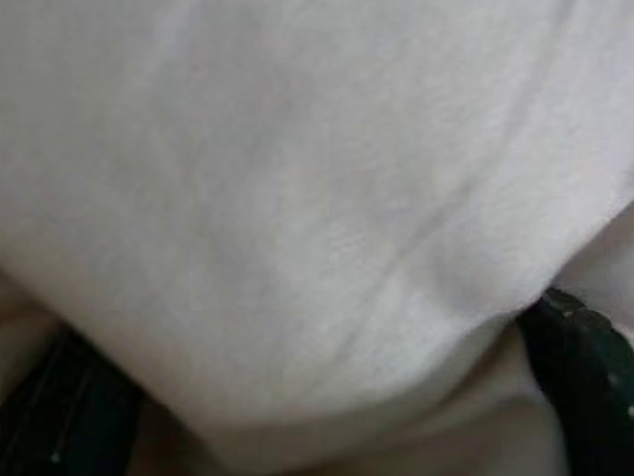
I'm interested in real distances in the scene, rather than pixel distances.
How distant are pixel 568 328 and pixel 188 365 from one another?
0.053m

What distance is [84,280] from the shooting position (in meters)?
0.064

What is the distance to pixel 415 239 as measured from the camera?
0.073 meters

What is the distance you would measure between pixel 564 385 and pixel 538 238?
0.072 ft

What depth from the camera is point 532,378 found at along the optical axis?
0.292ft

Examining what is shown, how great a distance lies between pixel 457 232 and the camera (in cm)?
7.7

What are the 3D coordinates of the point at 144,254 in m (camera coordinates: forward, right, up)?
(0.061, -0.018, -0.002)

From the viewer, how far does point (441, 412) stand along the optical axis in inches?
3.40

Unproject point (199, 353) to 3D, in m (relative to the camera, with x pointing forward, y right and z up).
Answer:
(0.068, -0.013, -0.013)

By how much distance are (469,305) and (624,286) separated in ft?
0.130

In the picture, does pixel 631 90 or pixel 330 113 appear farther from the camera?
pixel 631 90

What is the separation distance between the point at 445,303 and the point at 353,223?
2.0 cm

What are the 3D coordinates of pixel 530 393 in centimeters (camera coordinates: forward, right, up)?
(8.8, 3.0, -2.2)

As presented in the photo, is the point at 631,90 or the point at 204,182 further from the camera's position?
the point at 631,90

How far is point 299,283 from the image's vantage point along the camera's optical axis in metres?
0.066

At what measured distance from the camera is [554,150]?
81mm

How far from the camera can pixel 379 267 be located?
7.1 centimetres

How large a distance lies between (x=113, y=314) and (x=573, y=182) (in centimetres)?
6.4

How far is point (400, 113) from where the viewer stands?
0.066m

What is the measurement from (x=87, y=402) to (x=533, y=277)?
6.2 cm
